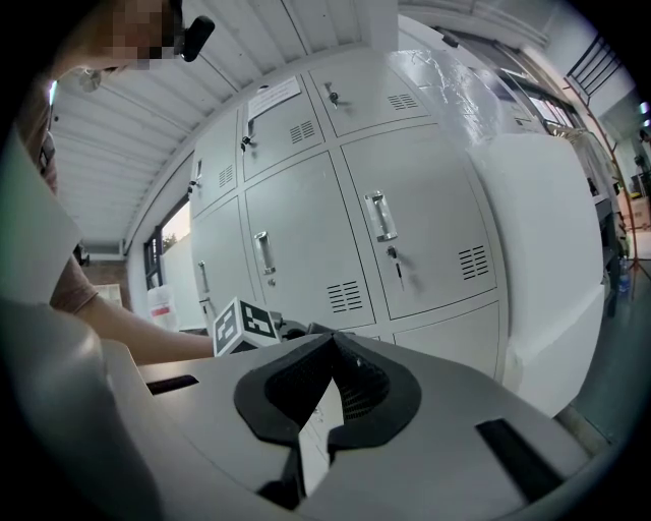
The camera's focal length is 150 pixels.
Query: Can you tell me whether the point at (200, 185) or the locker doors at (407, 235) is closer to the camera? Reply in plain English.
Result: Of the two, the point at (200, 185) and the locker doors at (407, 235), the one nearest the camera is the locker doors at (407, 235).
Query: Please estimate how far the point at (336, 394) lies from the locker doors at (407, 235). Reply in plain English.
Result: The point at (336, 394) and the locker doors at (407, 235) sit about 0.427 m from each other.
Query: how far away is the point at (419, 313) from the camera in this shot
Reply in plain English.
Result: The depth of the point at (419, 313) is 0.281 m.
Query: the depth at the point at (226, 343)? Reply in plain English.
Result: The distance between the lens and the point at (226, 343) is 0.142 m.
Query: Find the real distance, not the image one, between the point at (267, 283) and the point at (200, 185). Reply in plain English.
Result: As the crow flies, the point at (267, 283) to the point at (200, 185) is 0.496 m.
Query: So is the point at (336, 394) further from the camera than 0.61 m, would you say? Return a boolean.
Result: False
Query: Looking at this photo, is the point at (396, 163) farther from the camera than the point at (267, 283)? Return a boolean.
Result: False
